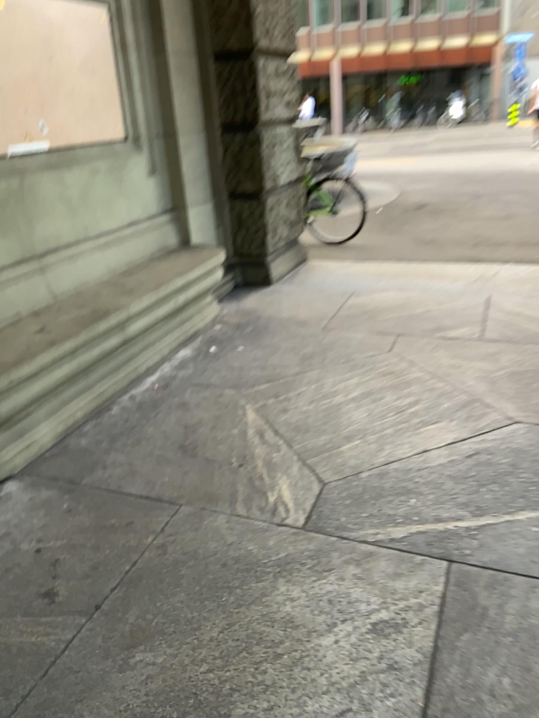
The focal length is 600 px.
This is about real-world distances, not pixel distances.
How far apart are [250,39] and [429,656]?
422cm

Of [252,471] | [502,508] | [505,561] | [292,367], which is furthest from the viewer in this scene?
[292,367]

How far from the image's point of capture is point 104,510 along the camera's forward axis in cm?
228

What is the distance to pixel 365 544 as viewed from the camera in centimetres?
203

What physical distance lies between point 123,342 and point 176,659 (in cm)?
180

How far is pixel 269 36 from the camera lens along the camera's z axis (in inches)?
177

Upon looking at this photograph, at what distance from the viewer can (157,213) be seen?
4.09 metres

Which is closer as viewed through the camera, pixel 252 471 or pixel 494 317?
pixel 252 471

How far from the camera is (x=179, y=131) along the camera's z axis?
4223 millimetres

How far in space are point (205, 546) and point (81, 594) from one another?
1.37 feet

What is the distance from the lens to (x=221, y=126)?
15.1 ft

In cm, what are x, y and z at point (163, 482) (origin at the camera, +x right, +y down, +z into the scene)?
(-42, 53, 242)

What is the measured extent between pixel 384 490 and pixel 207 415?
0.99 metres

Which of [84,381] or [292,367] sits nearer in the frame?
[84,381]

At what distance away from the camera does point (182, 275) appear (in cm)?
363

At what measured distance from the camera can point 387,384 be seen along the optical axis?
3100mm

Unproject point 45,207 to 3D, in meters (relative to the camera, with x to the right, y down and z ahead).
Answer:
(-1.16, -0.75, 3.12)

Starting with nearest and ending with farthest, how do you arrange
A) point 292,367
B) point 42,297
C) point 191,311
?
point 42,297 < point 292,367 < point 191,311

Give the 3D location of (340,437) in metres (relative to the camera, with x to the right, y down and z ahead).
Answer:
(0.32, 0.38, 2.66)

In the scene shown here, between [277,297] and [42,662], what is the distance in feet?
10.6

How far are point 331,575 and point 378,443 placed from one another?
0.81 m

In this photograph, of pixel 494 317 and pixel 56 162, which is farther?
pixel 494 317

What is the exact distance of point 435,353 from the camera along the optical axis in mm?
3422
